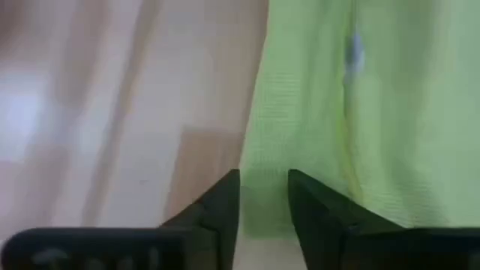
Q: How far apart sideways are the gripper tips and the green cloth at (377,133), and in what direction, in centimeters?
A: Right by 5.9 cm
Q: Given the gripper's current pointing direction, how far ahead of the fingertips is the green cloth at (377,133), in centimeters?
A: Around 2.2 cm
